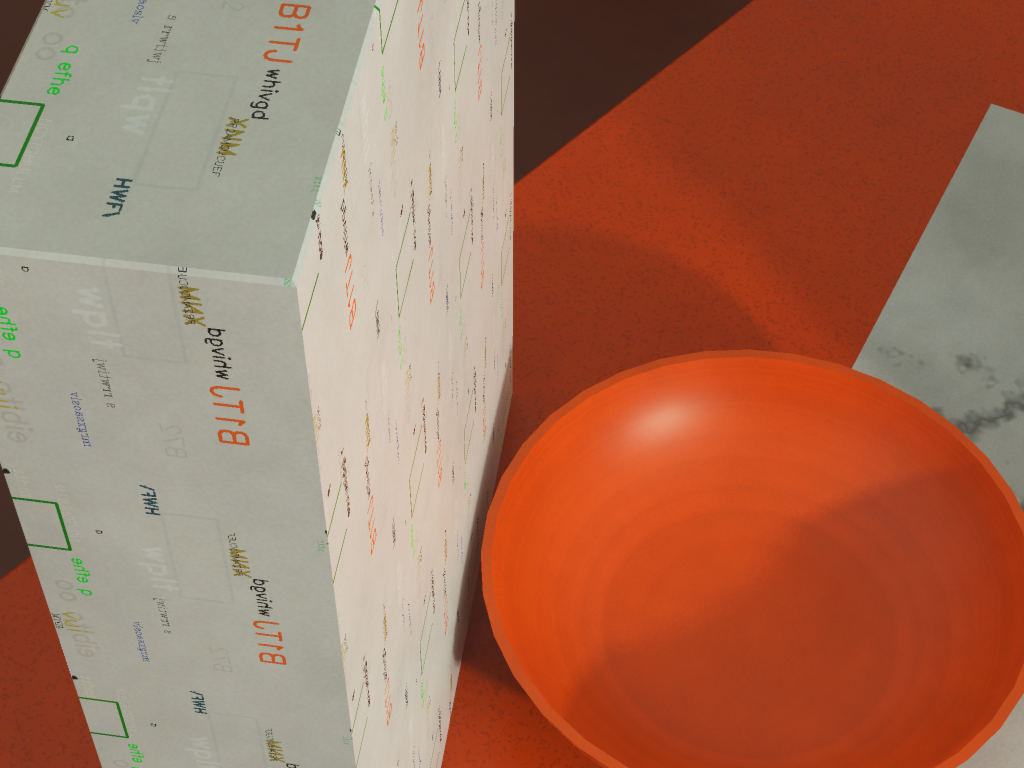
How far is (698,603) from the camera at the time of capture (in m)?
0.57

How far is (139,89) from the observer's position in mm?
297

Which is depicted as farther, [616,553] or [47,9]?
[616,553]

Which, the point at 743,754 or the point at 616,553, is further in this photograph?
the point at 616,553

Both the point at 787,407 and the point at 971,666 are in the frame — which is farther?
the point at 787,407

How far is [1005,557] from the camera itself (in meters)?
0.55

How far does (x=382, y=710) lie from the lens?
0.41m

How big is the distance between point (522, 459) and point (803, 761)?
0.385 ft

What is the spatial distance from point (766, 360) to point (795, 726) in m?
0.11

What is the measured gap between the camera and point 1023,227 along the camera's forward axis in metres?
0.68

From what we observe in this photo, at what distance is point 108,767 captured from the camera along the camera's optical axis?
0.40 metres

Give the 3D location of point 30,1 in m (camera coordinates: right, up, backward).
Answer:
(-0.454, 0.361, -1.800)

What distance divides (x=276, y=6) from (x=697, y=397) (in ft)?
1.00

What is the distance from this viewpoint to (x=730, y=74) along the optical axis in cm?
72.8

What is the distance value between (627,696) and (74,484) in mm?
264

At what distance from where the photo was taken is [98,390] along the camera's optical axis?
29.7 centimetres

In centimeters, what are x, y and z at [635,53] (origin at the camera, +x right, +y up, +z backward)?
(11.3, 30.4, -175.5)

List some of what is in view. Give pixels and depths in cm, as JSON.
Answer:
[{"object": "bowl", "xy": [758, 571], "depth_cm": 57.7}]
